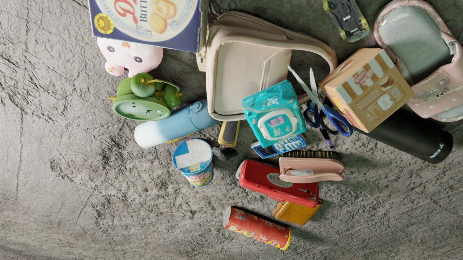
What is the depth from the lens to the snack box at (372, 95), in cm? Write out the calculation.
Edges: (339, 111), (395, 65)
True size across the line of sight: about 11.8 cm
Apparent size = sqrt((395 - 339)^2 + (111 - 65)^2) = 72 px
Focal length: about 330 px
Distance from the camera = focal length * true size / apparent size = 330 * 11.8 / 72 = 54.1 cm
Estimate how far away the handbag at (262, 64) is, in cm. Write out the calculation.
Edges: (205, 64), (337, 64)
True size across the line of sight: about 23.4 cm
Apparent size = 337 - 205 = 132 px
Distance from the camera = focal length * true size / apparent size = 330 * 23.4 / 132 = 58.5 cm
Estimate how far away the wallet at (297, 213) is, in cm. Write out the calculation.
Edges: (272, 212), (317, 209)
True size across the line of sight: about 12.9 cm
Apparent size = sqrt((317 - 272)^2 + (212 - 209)^2) = 45 px
Distance from the camera = focal length * true size / apparent size = 330 * 12.9 / 45 = 94.6 cm
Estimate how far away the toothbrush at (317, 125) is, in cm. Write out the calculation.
Edges: (310, 100), (330, 148)
True size across the line of sight: about 10.6 cm
Apparent size = sqrt((330 - 310)^2 + (148 - 100)^2) = 52 px
Distance from the camera = focal length * true size / apparent size = 330 * 10.6 / 52 = 67.3 cm
